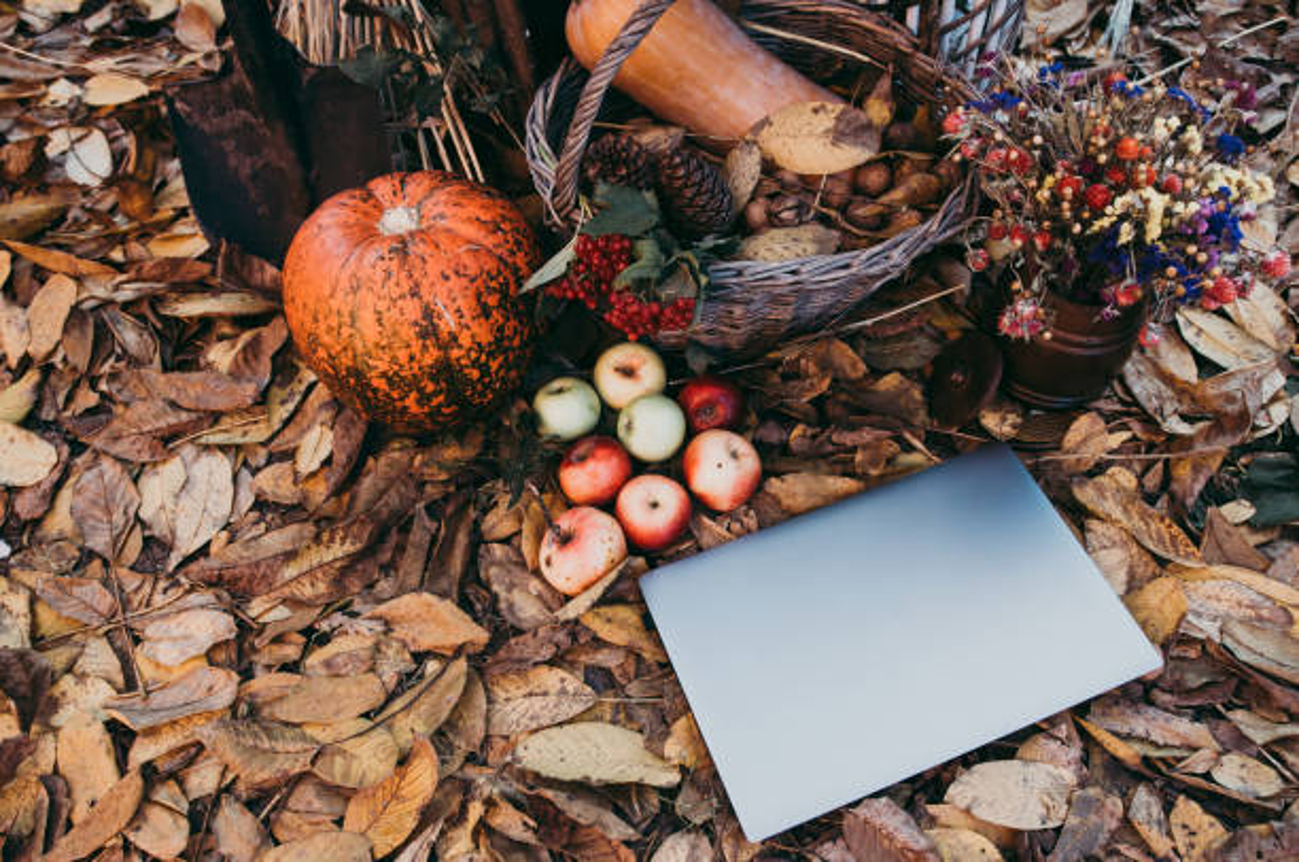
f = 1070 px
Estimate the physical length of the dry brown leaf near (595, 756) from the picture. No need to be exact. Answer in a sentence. Taking its longest dimension, the dry brown leaf near (595, 756) measures about 5 in.
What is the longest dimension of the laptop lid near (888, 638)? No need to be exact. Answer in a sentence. At full length, the laptop lid near (888, 638) measures close to 12 in.
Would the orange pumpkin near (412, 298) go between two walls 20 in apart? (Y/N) Y.
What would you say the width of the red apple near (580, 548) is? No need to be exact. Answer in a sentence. For the red apple near (580, 548), the width is 3 in.
